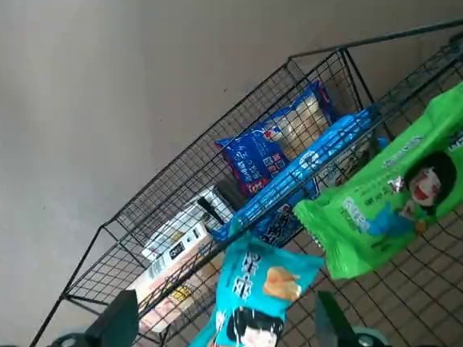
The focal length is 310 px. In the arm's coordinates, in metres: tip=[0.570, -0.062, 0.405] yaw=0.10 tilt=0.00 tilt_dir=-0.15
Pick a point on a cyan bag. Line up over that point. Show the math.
Cyan bag: at (245, 313)
Spot straight below the gripper: (229, 288)
Offset right in the picture ≈ 0.009 m
Offset up in the picture ≈ -0.013 m
Picture right, in the arm's axes = (cos(yaw), sin(yaw)) = (cos(0.10), sin(0.10)) = (0.995, 0.100)
Picture up, in the arm's axes = (-sin(yaw), cos(yaw)) = (-0.100, 0.995)
Move = offset right × picture right + offset up × picture up = 0.009 × (0.995, 0.100) + (-0.013) × (-0.100, 0.995) = (0.010, -0.012) m
New position = tip + move = (0.570, -0.062) + (0.010, -0.012) = (0.580, -0.074) m
Distance to move = √(0.010² + (-0.012)²) = 0.016 m
Lined up to begin with (within 0.02 m)? 0.016 < 0.02, so yes
